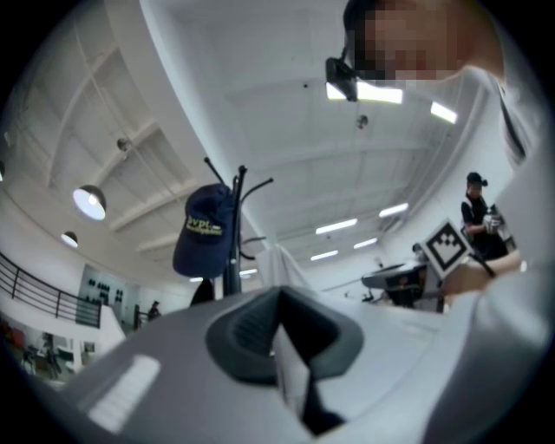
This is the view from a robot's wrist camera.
Seen from the camera, the surface at (182,269) lies at a depth of 0.2 metres.
From where the picture was taken, the surface at (373,215) is about 4.8 metres away.
In this image, the depth of the surface at (279,128) is roughly 2.0 metres.
Ranking the cap located at (204,233) and the surface at (291,214) by depth, the farther comes out as the surface at (291,214).
The depth of the surface at (298,232) is 4.9 metres.
The range from the camera to the surface at (344,263) is 5.9 metres.
Seen from the camera, the surface at (360,207) lies at a depth of 4.5 metres.
The distance separating the surface at (344,263) and the cap located at (204,233) is roughly 6.9 metres.
